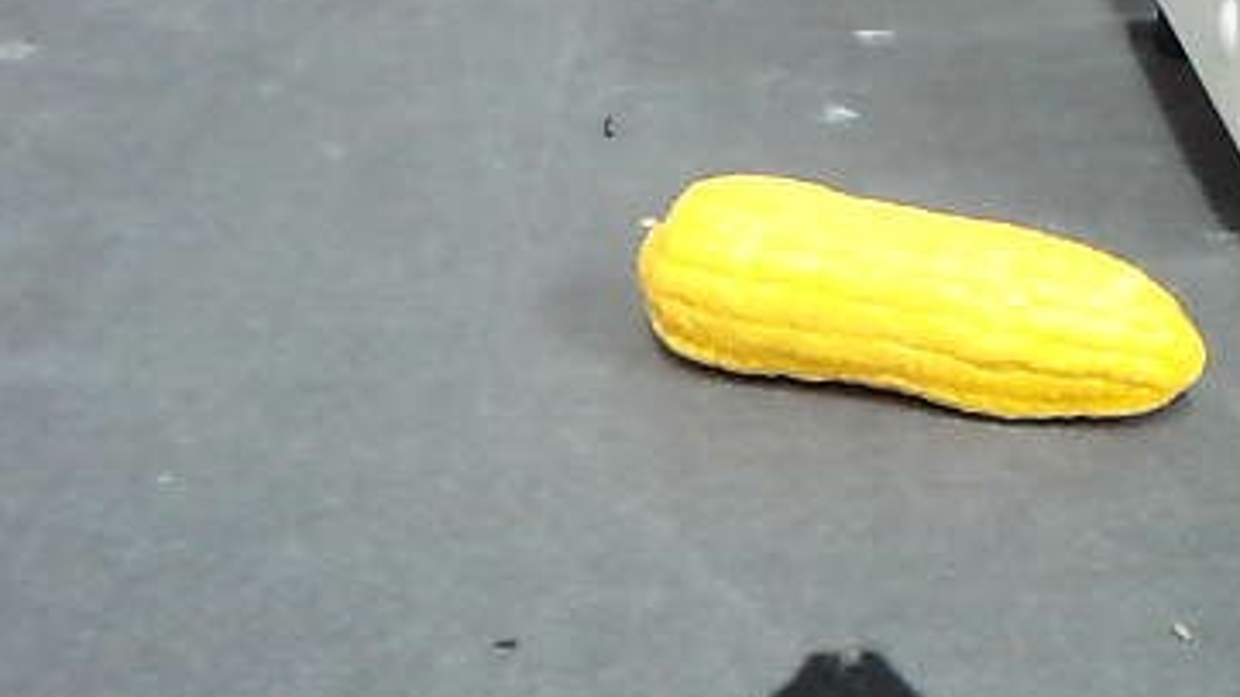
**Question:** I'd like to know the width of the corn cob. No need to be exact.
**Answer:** About 4 cm.

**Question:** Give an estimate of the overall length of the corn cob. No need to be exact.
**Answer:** About 14 cm.

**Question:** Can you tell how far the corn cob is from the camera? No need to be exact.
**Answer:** About 35 cm.

